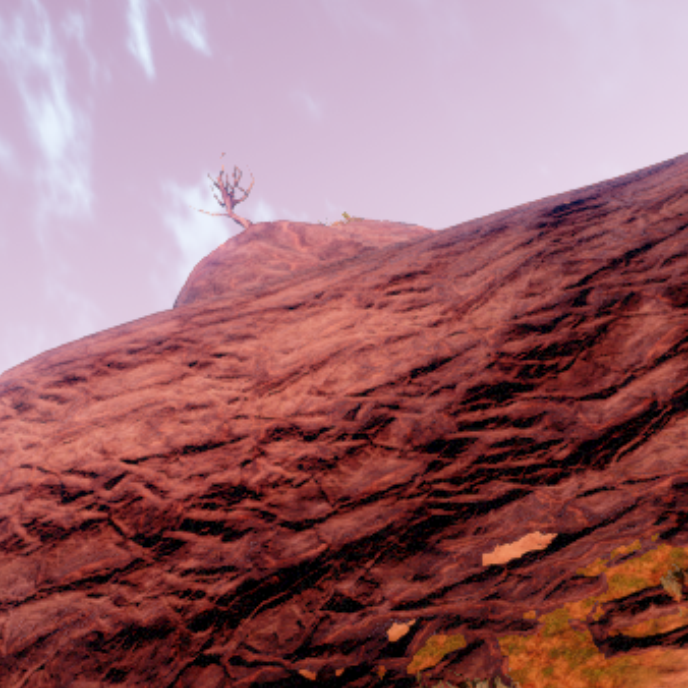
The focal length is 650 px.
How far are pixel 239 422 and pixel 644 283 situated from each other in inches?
204

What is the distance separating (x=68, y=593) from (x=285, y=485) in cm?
227

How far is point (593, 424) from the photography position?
5384 millimetres

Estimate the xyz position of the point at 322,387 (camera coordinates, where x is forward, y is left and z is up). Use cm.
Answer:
(865, 26, -62)

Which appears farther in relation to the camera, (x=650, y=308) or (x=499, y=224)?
(x=499, y=224)

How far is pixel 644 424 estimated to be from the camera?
4.99m

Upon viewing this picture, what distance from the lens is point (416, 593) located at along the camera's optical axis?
417 centimetres

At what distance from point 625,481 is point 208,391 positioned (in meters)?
6.66

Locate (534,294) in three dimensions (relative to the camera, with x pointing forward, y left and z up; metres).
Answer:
(8.43, -2.48, 0.61)

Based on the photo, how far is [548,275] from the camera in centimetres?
870

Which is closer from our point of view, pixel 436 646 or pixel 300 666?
pixel 436 646

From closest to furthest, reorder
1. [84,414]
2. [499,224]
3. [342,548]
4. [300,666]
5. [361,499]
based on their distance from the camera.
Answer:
[300,666], [342,548], [361,499], [84,414], [499,224]

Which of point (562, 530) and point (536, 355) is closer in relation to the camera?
point (562, 530)

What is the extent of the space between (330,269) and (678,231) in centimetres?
727

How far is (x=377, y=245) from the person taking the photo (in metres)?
27.5

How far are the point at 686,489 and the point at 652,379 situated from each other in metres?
1.94

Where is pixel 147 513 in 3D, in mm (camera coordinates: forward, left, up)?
(7055, 2119, -1874)

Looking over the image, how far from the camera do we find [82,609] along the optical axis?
5699 mm

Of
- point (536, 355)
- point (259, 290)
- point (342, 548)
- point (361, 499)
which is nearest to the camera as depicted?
point (342, 548)

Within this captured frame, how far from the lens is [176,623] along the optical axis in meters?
5.04

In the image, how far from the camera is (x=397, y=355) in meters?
8.66

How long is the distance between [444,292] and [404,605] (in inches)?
249

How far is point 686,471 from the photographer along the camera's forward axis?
4069 mm
